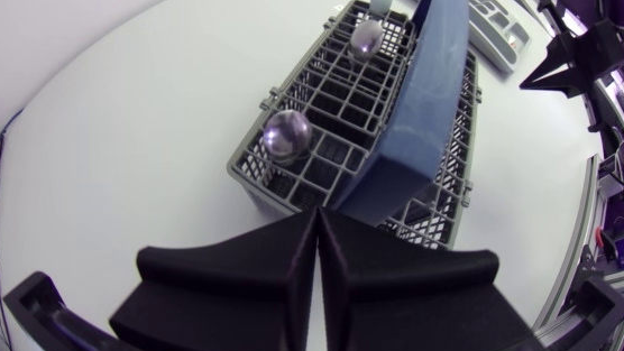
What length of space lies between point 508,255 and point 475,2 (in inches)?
23.70

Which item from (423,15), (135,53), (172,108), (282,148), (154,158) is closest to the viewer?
(282,148)

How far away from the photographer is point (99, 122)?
0.886 ft

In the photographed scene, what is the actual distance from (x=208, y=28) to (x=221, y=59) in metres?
0.088

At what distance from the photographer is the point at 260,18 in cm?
35.5

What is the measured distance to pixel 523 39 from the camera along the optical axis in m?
0.431

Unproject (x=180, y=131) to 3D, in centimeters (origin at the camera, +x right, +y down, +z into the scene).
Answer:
(-16.2, -5.0, 27.8)

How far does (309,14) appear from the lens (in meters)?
0.368

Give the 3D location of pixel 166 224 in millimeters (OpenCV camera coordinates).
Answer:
(-157, 58, 242)

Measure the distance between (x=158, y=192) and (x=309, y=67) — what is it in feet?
0.704

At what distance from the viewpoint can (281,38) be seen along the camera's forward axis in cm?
34.2

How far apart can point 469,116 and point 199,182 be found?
0.897 feet

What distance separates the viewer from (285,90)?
0.159m

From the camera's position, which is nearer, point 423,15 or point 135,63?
point 423,15

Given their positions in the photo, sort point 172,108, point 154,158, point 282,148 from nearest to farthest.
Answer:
point 282,148 → point 154,158 → point 172,108

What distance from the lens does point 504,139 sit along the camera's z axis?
31.9 centimetres

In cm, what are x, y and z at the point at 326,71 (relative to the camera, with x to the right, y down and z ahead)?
(1.0, -7.6, 17.5)

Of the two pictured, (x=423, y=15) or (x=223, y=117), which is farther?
(x=223, y=117)

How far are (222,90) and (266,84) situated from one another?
5.8cm

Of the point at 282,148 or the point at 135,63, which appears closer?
the point at 282,148

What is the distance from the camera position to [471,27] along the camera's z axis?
1.156 feet

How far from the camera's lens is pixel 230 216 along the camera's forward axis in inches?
9.96

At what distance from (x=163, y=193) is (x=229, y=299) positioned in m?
0.259
